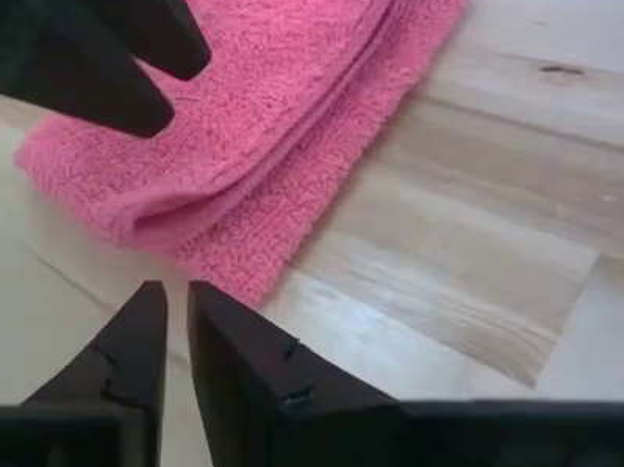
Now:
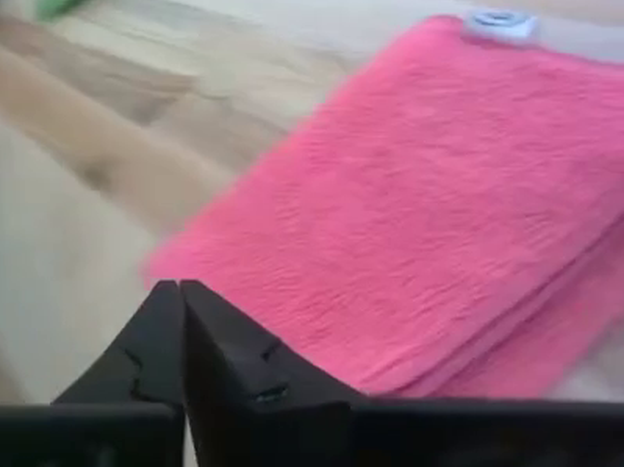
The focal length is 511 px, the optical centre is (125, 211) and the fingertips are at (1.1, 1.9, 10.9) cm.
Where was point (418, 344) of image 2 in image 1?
[237, 156]
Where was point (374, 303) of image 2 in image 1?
[206, 133]
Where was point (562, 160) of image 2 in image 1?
out of view
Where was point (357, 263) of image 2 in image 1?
[194, 106]
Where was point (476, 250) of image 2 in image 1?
[282, 76]
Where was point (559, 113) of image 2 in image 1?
out of view
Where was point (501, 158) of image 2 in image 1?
[298, 4]
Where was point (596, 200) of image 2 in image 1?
[362, 16]
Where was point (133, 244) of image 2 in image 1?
[9, 144]
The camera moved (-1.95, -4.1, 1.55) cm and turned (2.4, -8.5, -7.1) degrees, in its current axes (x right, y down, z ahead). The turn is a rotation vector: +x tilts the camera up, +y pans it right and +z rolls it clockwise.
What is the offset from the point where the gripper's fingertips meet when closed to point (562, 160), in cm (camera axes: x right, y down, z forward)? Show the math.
In image 1: out of view, so can't triangulate
Depth by eye ~ 15.7 cm
Right of the camera ~ 13.6 cm
Down from the camera ~ -1.6 cm
Offset = (right, down, depth) - fingertips = (13.6, -1.6, 15.7) - (1.1, 1.9, 10.9) = (12.5, -3.5, 4.8) cm
Between the fingers? no
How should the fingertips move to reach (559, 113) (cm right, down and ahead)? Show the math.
In image 1: out of view, so can't triangulate
Depth by eye ~ 16.3 cm
Right of the camera ~ 14.0 cm
Down from the camera ~ -3.2 cm
Offset = (right, down, depth) - fingertips = (14.0, -3.2, 16.3) - (1.1, 1.9, 10.9) = (12.9, -5.1, 5.4) cm
Between the fingers? no
